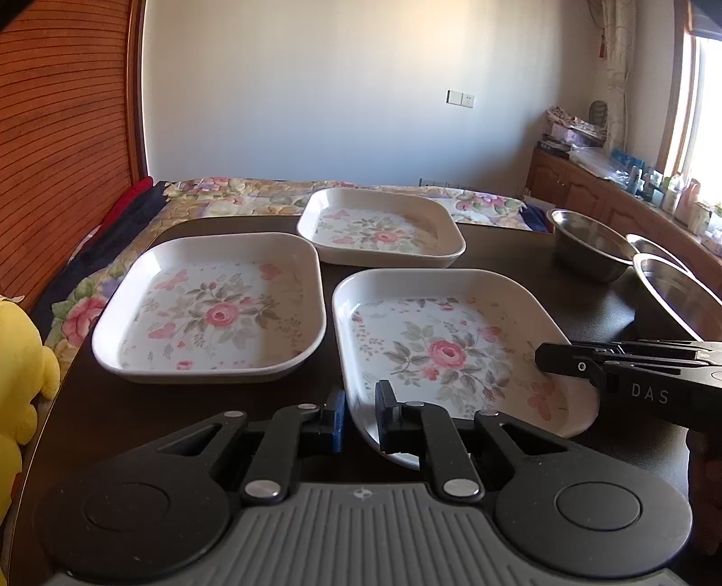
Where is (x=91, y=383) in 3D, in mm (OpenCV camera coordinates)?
(-172, 45, 156)

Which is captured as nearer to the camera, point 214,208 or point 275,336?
point 275,336

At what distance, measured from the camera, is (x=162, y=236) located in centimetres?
30.5

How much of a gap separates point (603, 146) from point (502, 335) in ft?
7.198

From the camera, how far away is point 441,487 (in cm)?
6.1

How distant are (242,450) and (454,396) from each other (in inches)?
5.01

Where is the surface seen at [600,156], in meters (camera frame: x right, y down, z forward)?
(1.398, -0.924, 1.459)

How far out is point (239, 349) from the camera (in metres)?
0.192

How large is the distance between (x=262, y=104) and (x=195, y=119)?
17.03 inches

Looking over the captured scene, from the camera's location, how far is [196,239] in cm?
25.7

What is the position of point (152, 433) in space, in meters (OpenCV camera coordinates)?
(-0.111, 0.063, 0.142)

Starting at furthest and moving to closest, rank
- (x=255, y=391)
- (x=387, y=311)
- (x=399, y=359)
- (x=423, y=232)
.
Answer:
1. (x=423, y=232)
2. (x=387, y=311)
3. (x=399, y=359)
4. (x=255, y=391)

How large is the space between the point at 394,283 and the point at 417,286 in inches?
0.70

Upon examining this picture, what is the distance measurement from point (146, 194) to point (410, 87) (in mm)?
1565

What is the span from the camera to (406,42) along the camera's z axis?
1.468 meters

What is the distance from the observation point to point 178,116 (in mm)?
1572

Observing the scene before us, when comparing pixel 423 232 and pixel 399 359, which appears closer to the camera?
pixel 399 359

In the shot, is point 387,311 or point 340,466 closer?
point 340,466

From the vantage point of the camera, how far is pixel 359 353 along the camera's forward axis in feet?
0.651

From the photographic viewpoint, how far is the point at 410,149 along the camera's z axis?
1.899 meters

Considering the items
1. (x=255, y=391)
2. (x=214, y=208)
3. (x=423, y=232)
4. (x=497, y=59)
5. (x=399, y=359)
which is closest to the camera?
(x=255, y=391)

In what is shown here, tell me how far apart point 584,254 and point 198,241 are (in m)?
0.373

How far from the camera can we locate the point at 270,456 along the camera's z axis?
0.237 feet
